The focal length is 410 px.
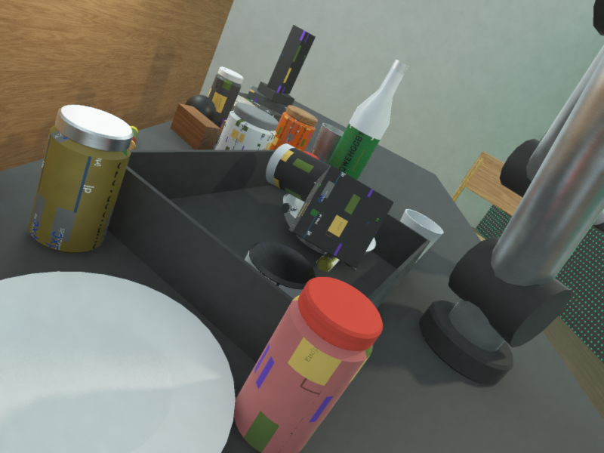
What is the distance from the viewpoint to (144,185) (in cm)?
40.2

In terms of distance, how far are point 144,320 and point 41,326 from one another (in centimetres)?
7.3

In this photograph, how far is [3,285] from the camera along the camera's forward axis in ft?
0.99

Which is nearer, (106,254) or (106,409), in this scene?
(106,409)

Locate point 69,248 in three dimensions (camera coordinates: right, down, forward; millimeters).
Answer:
(-211, 20, 373)

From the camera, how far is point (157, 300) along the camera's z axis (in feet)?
1.19

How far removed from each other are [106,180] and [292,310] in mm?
206

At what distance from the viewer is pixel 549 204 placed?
0.43 m

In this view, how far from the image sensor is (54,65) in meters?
0.91

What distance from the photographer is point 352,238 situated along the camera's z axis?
1.273ft

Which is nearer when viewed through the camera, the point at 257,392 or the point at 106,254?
the point at 257,392

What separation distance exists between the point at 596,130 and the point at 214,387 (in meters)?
0.41

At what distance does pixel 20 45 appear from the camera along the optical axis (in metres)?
0.80

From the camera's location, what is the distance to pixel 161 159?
0.49 m

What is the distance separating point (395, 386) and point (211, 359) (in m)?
0.21

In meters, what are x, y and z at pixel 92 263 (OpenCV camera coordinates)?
(-0.197, 0.034, 0.386)

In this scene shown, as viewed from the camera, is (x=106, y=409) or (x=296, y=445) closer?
(x=106, y=409)
